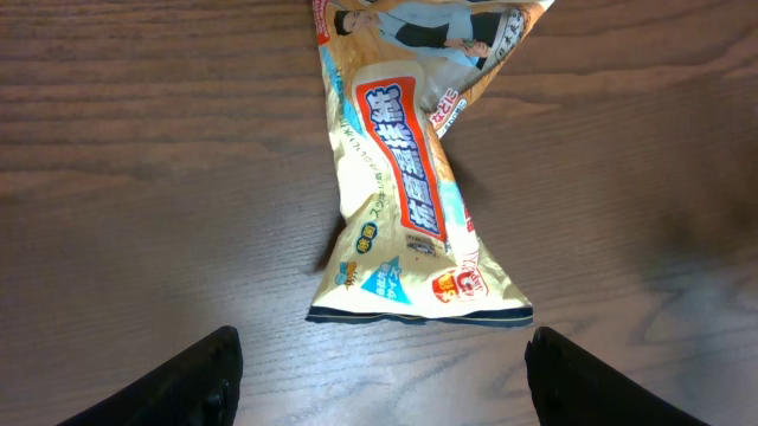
The snack bag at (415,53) lies roughly five inches from the fingertips.
